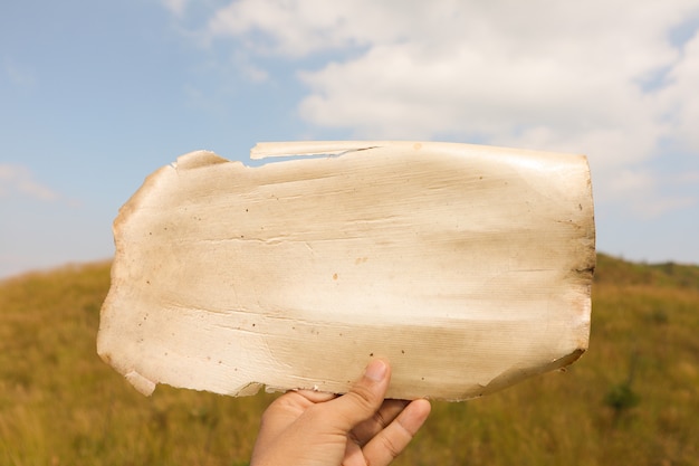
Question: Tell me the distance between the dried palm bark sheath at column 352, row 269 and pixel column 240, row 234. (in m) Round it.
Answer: Looks like 0.10m.

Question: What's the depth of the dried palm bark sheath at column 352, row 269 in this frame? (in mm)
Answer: It's 523mm away.

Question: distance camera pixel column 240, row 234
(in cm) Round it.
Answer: 54cm or so.

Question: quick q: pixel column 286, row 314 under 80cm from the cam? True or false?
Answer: true

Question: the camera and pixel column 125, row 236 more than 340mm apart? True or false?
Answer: true

